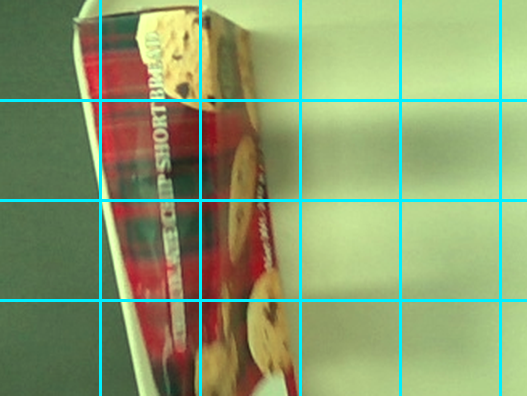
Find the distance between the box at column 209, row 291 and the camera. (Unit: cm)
About 20.2 cm
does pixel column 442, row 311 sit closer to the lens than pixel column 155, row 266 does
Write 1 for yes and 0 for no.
0
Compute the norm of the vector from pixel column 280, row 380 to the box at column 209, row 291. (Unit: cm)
About 9.6 cm
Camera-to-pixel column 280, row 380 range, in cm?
About 27.8 cm
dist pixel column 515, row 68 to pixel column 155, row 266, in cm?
About 17.7 cm
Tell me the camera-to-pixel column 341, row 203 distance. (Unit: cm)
About 28.2 cm
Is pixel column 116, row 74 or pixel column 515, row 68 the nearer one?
Pixel column 116, row 74
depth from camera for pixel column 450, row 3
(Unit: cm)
About 26.3 cm
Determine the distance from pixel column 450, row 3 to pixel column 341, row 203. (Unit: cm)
About 9.8 cm
